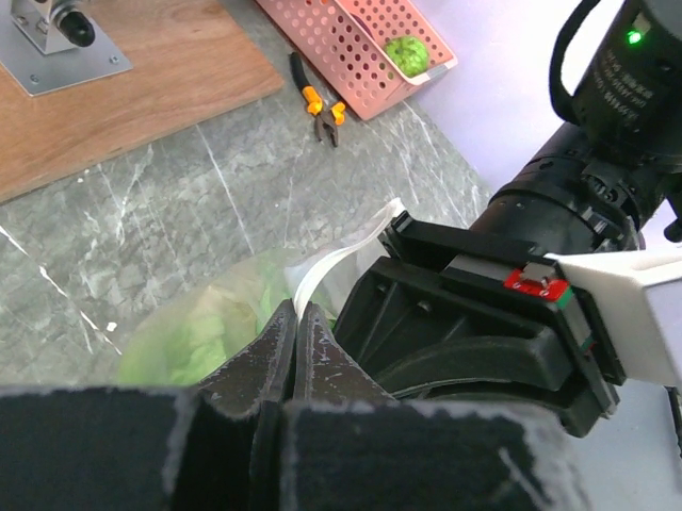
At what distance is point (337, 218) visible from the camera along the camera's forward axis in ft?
1.669

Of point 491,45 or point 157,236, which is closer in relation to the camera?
point 157,236

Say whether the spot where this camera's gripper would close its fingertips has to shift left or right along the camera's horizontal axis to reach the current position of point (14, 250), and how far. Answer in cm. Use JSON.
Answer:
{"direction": "left", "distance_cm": 21.1}

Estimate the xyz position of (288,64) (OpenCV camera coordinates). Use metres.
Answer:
(-0.067, -0.241, 0.578)

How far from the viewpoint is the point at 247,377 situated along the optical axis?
84mm

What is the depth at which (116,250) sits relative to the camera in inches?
13.59

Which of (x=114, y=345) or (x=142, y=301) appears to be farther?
(x=142, y=301)

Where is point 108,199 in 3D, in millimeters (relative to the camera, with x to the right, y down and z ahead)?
(-186, -45, 359)

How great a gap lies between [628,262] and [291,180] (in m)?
0.391

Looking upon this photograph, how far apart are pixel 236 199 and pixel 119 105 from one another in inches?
5.02

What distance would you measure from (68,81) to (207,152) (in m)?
0.127

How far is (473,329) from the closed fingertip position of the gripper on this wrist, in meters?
0.062

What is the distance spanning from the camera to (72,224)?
0.334 metres

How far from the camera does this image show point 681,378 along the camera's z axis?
0.109 meters

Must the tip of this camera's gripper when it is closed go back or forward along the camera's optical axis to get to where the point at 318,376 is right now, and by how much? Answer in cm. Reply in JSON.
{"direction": "back", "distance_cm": 6.4}

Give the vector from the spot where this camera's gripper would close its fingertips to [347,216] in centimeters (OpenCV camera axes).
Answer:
(1.9, -6.2, 37.2)

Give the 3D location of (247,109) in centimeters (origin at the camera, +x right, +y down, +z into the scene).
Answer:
(-10.3, -16.0, 50.0)

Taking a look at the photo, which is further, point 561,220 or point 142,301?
point 142,301

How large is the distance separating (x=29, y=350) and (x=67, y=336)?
0.023m

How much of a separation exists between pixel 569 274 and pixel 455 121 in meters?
0.656

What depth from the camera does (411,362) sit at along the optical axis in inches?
6.79

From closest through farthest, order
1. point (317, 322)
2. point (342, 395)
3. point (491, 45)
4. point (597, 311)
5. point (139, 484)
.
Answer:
point (139, 484) → point (342, 395) → point (317, 322) → point (597, 311) → point (491, 45)

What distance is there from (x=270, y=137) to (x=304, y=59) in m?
0.164

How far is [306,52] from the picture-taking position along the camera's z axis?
58.8cm

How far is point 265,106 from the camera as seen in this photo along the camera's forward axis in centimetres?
51.9

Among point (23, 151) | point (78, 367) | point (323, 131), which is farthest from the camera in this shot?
point (323, 131)

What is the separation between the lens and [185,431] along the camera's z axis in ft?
0.113
